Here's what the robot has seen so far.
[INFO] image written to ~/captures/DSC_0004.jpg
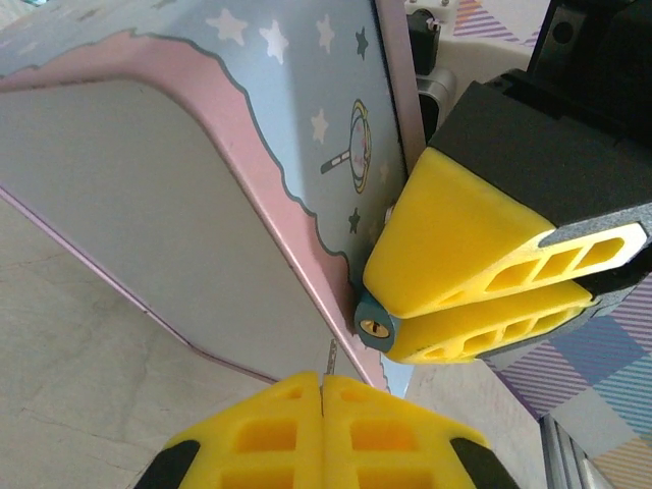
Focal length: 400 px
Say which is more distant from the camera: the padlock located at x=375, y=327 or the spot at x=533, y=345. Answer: The spot at x=533, y=345 is the farther one.
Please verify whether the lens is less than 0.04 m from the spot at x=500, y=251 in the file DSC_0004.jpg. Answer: No
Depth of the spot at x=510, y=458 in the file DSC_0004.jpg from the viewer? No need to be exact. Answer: 0.42 m or so.
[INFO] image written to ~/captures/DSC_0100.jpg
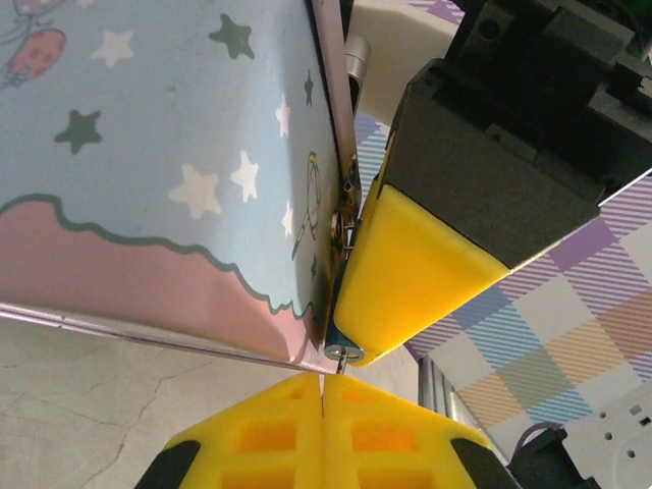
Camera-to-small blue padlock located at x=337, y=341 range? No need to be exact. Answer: 0.12 m from the camera.
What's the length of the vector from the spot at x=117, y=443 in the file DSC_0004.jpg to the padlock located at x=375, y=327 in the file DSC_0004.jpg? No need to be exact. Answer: The distance is about 0.14 m.
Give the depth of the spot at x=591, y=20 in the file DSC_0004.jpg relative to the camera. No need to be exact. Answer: Estimated at 0.11 m.
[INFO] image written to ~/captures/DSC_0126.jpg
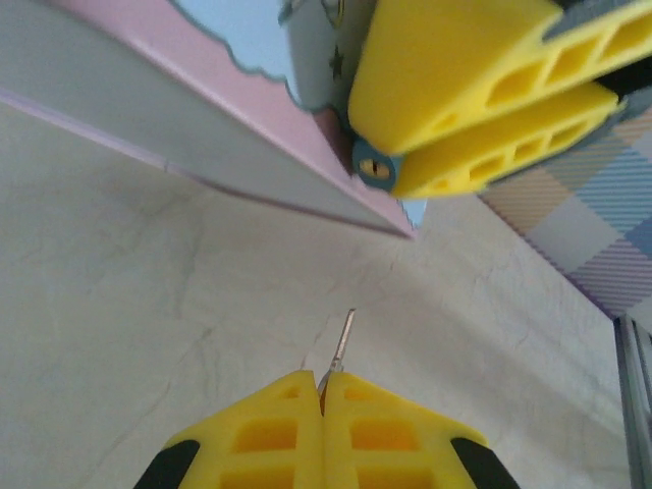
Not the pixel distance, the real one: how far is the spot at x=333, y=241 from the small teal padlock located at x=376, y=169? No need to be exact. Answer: Close to 0.21 m.
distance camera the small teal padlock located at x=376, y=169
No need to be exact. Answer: The small teal padlock located at x=376, y=169 sits about 0.10 m away.
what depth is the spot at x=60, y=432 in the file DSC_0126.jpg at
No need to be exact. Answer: Estimated at 0.14 m.
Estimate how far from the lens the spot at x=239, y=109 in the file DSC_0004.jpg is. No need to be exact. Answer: Its depth is about 0.07 m.
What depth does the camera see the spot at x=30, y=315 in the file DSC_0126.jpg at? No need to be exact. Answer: About 0.16 m from the camera.
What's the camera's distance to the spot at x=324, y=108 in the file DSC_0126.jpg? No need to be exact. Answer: About 0.09 m from the camera.
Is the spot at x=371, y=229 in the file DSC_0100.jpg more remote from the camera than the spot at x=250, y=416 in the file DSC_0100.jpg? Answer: Yes
